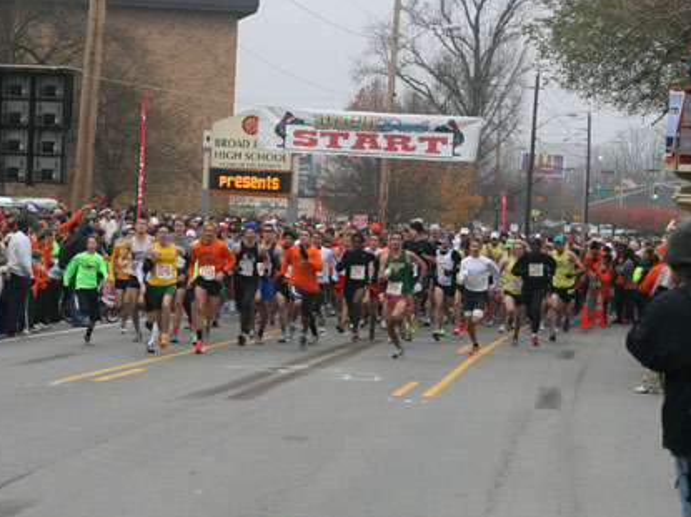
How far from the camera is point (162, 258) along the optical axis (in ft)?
66.3

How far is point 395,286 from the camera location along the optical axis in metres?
22.3

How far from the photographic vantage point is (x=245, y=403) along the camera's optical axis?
1445 cm

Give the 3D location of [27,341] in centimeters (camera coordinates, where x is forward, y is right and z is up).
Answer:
(2199, -499, -130)

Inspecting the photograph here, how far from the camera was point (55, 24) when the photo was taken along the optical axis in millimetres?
55162

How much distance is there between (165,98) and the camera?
214 feet

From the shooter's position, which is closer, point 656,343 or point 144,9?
point 656,343

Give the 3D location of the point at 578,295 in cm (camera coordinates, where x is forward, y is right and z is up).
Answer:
(3358, 548, -87)

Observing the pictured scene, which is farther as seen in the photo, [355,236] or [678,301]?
[355,236]

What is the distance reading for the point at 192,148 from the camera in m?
65.5

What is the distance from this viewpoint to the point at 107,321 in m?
28.1

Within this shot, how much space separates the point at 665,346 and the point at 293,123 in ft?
114

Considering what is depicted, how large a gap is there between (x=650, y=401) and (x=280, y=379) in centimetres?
437

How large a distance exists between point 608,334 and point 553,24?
30.6 ft

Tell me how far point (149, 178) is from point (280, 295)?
3736 cm

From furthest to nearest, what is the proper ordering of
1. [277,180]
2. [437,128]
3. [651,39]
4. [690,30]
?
[277,180]
[437,128]
[651,39]
[690,30]

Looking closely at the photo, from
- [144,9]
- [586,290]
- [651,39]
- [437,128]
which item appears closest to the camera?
[651,39]

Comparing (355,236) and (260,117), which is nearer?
(355,236)

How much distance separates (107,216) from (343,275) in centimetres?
748

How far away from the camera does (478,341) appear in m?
26.3

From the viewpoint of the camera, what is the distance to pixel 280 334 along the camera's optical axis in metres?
25.3

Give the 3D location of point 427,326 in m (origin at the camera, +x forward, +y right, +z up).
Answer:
(31.23, 1.79, -1.50)

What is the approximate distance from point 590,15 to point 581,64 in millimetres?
3154
